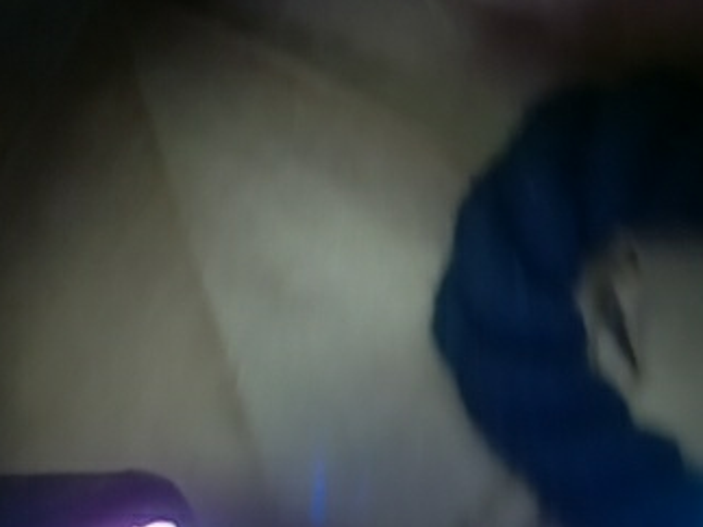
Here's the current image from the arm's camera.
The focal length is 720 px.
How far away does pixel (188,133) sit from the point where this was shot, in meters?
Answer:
0.109 m
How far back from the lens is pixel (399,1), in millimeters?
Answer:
104 mm
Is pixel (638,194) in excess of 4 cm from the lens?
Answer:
yes
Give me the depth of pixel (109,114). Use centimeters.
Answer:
11.1 cm
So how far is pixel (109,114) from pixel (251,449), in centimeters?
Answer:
5.4 cm
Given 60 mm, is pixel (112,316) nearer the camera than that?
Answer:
no
